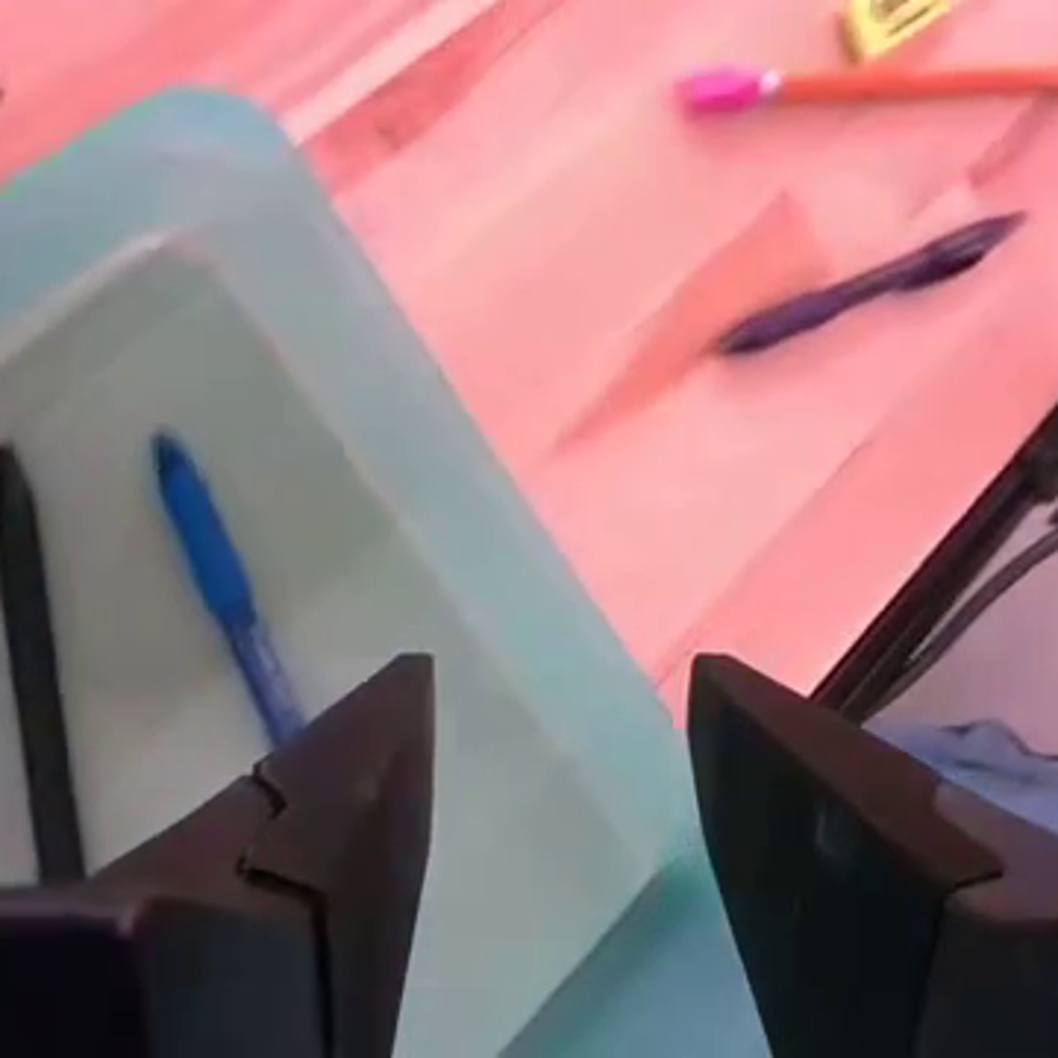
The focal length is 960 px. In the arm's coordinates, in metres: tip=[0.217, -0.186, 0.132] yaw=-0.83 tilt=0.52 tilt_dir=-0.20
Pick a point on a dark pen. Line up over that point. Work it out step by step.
Dark pen: at (30, 662)
Spot straight below the gripper: (288, 587)
Offset right in the picture ~ -0.061 m
Offset up in the picture ~ -0.015 m
Picture right, in the arm's axes = (cos(yaw), sin(yaw)) = (cos(-0.83), sin(-0.83)) = (0.675, -0.738)
Picture up, in the arm's axes = (-sin(yaw), cos(yaw)) = (0.738, 0.675)
Move = offset right * picture right + offset up * picture up = -0.061 * (0.675, -0.738) + (-0.015) * (0.738, 0.675) = (-0.052, 0.035) m
Goal = tip + move = (0.217, -0.186) + (-0.052, 0.035) = (0.165, -0.151) m
Length of the move = sqrt((-0.052)**2 + 0.035**2) = 0.063 m
Already lined up (within 0.02 m)? 0.063 >= 0.02, so no
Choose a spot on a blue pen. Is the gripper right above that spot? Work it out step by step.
Blue pen: at (224, 592)
Spot straight below the gripper: (288, 587)
Offset right in the picture ~ -0.016 m
Offset up in the picture ~ 0.000 m
Picture right, in the arm's axes = (cos(yaw), sin(yaw)) = (cos(-0.83), sin(-0.83)) = (0.675, -0.738)
Picture up, in the arm's axes = (-sin(yaw), cos(yaw)) = (0.738, 0.675)
Move = offset right * picture right + offset up * picture up = -0.016 * (0.675, -0.738) + 0.000 * (0.738, 0.675) = (-0.011, 0.012) m
Goal = tip + move = (0.217, -0.186) + (-0.011, 0.012) = (0.206, -0.174) m
Length of the move = sqrt((-0.011)**2 + 0.012**2) = 0.016 m
Lined up (within 0.02 m)? 0.016 < 0.02, so yes
